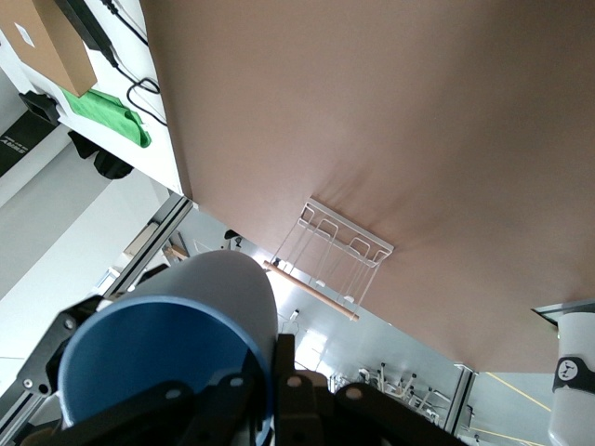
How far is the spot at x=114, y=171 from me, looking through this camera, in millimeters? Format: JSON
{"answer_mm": 2262}
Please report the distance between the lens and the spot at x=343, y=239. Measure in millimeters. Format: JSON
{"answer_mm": 878}
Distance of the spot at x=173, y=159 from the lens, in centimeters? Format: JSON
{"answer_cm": 105}
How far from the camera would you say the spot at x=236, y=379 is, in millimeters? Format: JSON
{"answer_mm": 118}
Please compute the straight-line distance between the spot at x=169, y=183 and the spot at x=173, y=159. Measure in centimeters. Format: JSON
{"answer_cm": 20}
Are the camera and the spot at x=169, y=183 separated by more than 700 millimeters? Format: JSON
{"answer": true}
